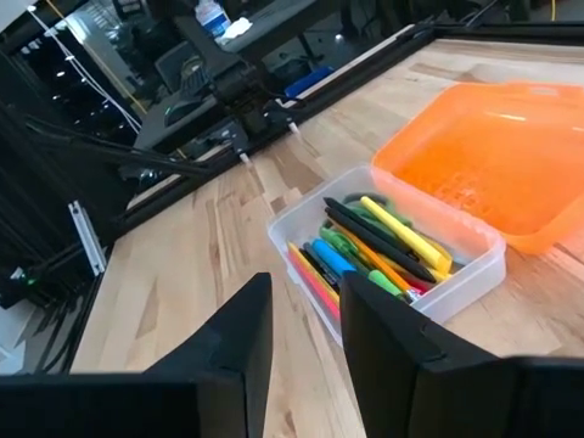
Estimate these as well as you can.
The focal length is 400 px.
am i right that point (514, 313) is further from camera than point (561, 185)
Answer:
No.
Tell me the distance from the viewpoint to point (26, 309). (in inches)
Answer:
120.7
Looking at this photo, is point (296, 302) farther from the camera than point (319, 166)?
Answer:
No.
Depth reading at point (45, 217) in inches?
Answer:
108.6
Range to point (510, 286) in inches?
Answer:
11.0
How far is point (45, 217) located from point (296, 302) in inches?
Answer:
117.9
